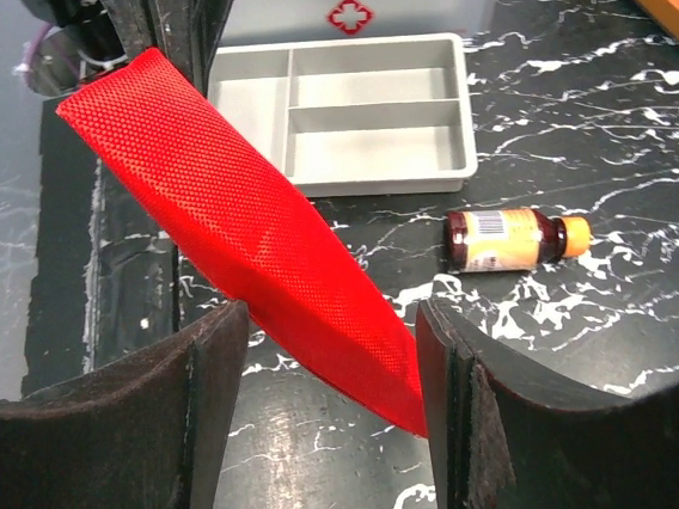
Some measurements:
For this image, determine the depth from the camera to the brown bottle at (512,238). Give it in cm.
31.5 centimetres
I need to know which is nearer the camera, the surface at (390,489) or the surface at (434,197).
The surface at (390,489)
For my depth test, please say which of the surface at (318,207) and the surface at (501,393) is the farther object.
The surface at (318,207)
